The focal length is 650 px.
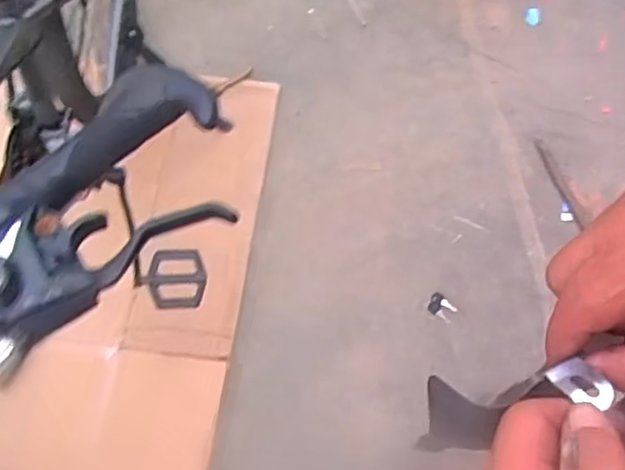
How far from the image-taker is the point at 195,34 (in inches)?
53.94

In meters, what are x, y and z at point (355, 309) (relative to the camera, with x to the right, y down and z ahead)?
(0.082, 0.139, 1.213)

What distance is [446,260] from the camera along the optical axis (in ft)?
4.02

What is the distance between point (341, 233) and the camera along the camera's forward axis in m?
1.24

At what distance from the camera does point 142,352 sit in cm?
115.8

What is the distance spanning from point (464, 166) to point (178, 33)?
2.172 feet

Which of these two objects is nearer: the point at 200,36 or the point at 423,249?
the point at 423,249

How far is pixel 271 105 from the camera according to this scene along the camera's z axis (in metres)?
1.31

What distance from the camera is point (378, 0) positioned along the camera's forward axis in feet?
4.61

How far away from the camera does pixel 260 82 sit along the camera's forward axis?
1323mm

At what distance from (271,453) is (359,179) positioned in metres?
0.54

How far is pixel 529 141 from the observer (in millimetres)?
1278

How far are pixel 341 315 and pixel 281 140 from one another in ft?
1.21

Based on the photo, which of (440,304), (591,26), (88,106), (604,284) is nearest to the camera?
(604,284)

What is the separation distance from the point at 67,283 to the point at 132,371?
86.0 cm

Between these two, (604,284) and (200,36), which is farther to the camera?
(200,36)

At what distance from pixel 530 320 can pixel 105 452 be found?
786mm

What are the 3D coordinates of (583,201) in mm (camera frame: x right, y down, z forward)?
(528, -65, 1235)

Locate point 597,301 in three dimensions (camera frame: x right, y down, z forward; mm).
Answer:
(118, 27, 263)

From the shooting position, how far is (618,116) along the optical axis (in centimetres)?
127.5

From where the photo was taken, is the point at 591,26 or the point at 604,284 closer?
the point at 604,284

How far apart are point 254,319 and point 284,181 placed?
0.27m

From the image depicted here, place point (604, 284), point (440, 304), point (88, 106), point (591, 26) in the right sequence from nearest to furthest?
1. point (604, 284)
2. point (88, 106)
3. point (440, 304)
4. point (591, 26)
